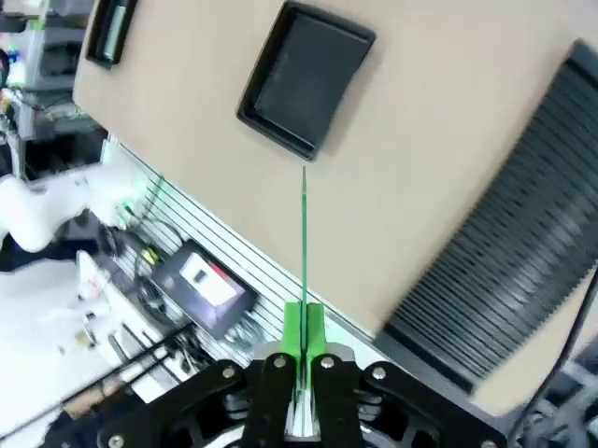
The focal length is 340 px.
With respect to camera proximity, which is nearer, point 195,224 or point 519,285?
point 519,285

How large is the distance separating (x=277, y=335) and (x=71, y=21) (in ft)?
6.520

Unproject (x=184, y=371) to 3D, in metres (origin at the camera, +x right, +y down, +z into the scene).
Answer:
(-0.373, 0.453, 0.994)

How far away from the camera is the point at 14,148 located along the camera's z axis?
1.396 m

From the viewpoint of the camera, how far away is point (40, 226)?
2.023 feet

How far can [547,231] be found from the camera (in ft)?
1.047

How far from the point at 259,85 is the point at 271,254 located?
26.6cm

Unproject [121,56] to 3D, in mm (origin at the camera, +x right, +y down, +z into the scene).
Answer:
(-384, -384, 584)

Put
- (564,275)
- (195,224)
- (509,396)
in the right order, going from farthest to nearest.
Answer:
(195,224) → (509,396) → (564,275)

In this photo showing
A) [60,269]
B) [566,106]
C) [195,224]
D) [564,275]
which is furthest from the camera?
[60,269]

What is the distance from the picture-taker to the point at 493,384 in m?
0.416

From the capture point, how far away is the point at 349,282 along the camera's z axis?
1.619 feet

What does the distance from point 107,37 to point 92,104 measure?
17.5cm

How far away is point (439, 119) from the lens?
36.5 centimetres

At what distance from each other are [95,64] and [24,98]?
112.7 cm

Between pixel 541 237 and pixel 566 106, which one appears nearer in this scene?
pixel 566 106

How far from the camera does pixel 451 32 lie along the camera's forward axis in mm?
321

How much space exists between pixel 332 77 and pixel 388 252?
24.9cm

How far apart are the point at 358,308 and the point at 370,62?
13.91 inches

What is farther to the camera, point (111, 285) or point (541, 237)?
point (111, 285)

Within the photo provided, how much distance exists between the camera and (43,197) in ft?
2.112

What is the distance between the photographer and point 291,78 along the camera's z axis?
1.432ft

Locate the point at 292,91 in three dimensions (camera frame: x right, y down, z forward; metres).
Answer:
(-0.007, -0.200, 0.442)
